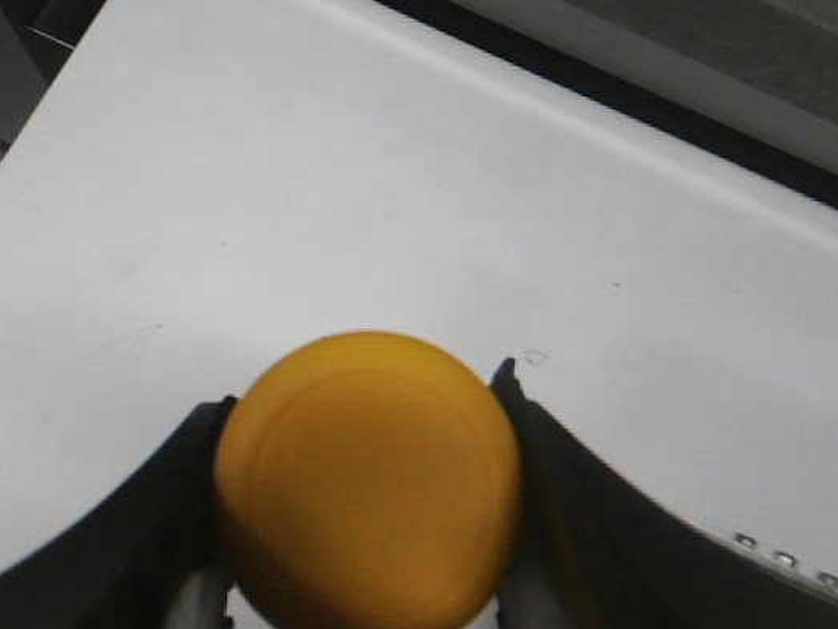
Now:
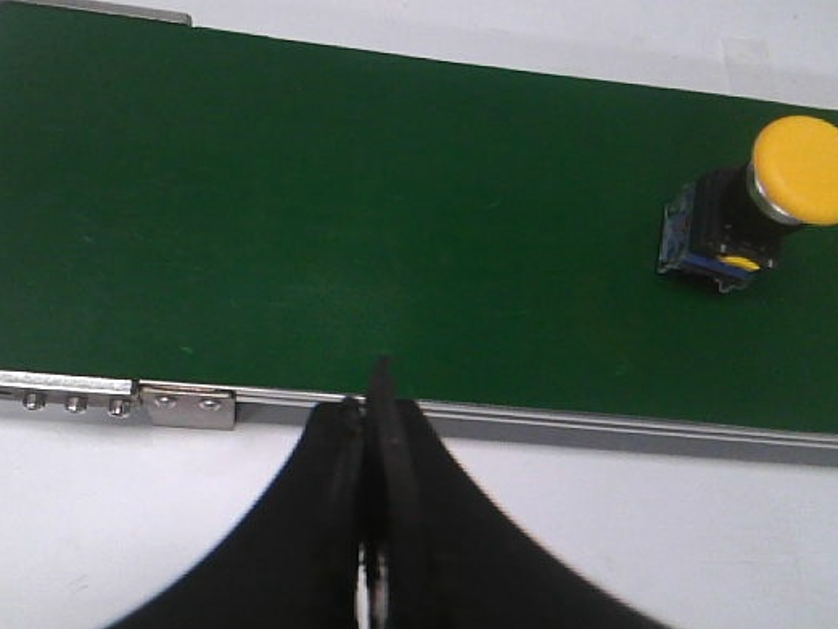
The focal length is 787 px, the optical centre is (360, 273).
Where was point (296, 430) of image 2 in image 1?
out of view
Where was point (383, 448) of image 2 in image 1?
on the gripper
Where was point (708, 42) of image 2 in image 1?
out of view
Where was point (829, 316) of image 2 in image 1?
out of view
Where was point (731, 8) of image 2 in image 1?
out of view
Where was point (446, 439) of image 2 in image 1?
out of view
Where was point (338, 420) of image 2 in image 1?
on the gripper
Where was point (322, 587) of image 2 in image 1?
on the gripper
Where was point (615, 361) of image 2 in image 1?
out of view
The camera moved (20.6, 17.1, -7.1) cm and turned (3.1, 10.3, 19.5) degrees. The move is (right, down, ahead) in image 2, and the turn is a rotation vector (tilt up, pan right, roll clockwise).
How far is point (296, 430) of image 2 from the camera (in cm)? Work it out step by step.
In image 1: out of view, so can't triangulate
Depth ≈ 34.6 cm
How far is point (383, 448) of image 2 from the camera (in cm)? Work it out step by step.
In image 1: it moves with the camera, so can't triangulate
Depth ≈ 10.1 cm
